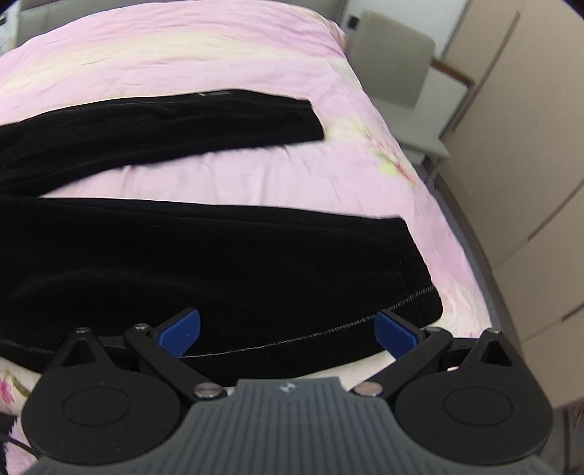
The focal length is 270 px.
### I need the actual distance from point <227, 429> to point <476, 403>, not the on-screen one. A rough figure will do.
55 millimeters

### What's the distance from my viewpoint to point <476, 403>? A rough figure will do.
44 millimeters

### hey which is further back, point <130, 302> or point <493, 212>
point <493, 212>

